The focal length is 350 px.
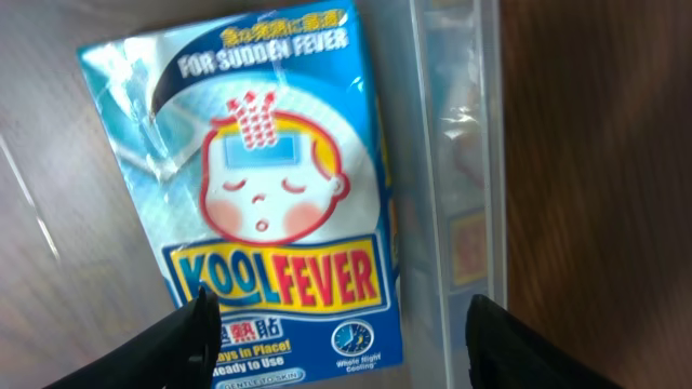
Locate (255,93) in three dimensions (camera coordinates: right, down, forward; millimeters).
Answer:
(-32, -37, 130)

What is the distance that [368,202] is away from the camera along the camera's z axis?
14.9 centimetres

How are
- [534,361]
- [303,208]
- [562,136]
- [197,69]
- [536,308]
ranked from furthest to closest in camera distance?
1. [536,308]
2. [562,136]
3. [303,208]
4. [197,69]
5. [534,361]

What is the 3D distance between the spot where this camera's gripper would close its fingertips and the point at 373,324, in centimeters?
8.0

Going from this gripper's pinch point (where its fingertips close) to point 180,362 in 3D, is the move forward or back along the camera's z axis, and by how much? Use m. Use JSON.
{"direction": "back", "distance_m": 0.020}

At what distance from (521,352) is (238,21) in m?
0.127

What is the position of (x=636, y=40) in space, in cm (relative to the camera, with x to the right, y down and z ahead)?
(14.6, -7.6, 17.3)

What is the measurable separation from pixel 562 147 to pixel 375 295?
0.424 ft

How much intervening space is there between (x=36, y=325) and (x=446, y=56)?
0.845 feet

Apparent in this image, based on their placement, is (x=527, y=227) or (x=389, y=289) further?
(x=527, y=227)

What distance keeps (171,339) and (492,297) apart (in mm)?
200

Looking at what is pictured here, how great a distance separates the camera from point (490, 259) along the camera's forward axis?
0.208 metres

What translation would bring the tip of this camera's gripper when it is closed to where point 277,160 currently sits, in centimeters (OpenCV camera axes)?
(-2.6, -4.8, 4.4)

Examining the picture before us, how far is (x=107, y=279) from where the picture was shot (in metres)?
0.186

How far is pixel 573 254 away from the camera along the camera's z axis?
21.4 centimetres

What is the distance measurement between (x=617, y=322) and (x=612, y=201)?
0.095 metres

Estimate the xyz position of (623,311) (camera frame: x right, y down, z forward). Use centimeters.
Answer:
(18.9, 8.0, 23.4)

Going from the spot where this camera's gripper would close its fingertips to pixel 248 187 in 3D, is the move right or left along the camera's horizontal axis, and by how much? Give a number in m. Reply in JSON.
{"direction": "left", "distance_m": 0.038}

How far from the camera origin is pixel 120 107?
0.419ft

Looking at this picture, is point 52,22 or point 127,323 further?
point 127,323

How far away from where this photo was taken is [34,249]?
176 mm

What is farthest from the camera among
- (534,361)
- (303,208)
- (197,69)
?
(303,208)

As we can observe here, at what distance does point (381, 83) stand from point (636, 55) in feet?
0.434

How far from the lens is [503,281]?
0.215m

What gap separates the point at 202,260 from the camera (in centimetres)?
15.0

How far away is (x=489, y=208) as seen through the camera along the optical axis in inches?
7.73

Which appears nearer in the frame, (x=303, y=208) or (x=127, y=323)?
(x=303, y=208)
